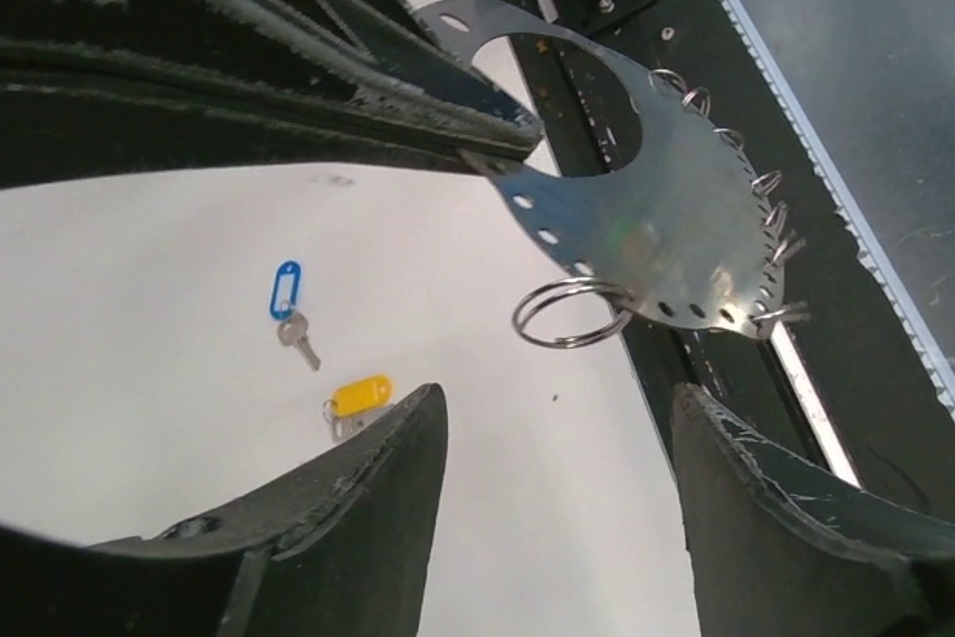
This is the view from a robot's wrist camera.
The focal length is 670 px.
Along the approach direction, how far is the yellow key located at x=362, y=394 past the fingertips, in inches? 7.1in.
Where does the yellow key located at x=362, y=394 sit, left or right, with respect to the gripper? Left.
